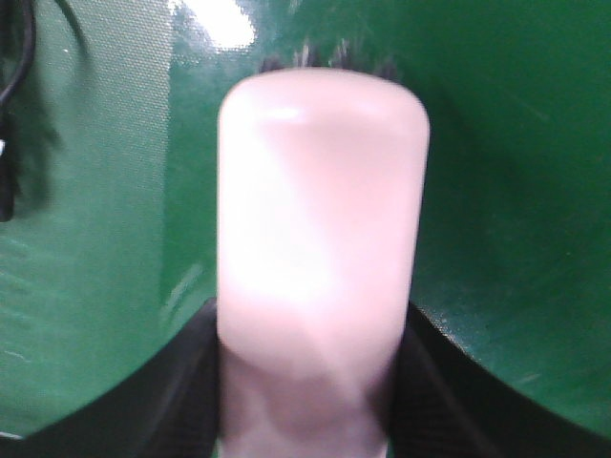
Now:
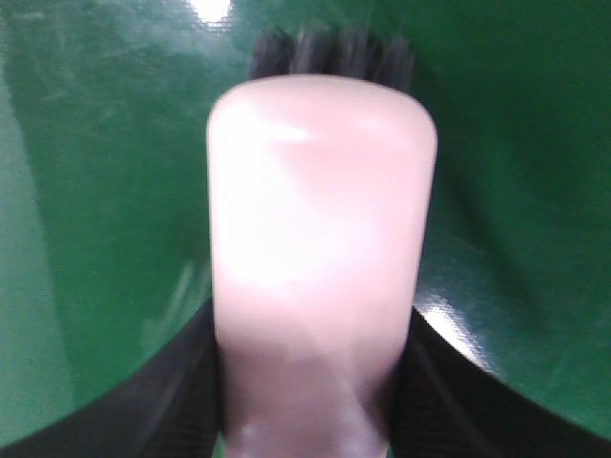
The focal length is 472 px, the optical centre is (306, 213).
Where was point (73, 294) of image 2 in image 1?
[182, 158]
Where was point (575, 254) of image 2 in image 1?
out of view
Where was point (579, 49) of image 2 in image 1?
out of view
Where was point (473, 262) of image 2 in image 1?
[534, 131]
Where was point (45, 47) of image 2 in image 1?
out of view
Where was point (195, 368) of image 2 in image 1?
on the gripper
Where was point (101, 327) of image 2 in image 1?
[200, 193]
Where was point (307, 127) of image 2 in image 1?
moved
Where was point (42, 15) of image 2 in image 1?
out of view
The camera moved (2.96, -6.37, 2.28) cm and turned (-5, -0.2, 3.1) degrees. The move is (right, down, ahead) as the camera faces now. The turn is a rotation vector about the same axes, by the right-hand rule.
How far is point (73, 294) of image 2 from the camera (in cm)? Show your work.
Match in image 1: (182, 158)
Lens distortion: small
With the camera's turn undone = (182, 158) rotated by (5, 0.2, -3.1) degrees = (178, 123)
Disparity in y = 123 - 294 = -171 px
Pixels from centre = 123 - 213 = -90 px
Depth = (focal length × move down - pixels from centre × move ahead) / disparity = (472 × (-6.37) - (-90) × 2.28) / (-171) = (-3006.64 - (-205.2)) / (-171) = -2801.44 / (-171) = 16.4 cm
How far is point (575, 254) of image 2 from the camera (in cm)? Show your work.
Match in image 1: out of view, so can't triangulate
Depth ≈ 14.1 cm
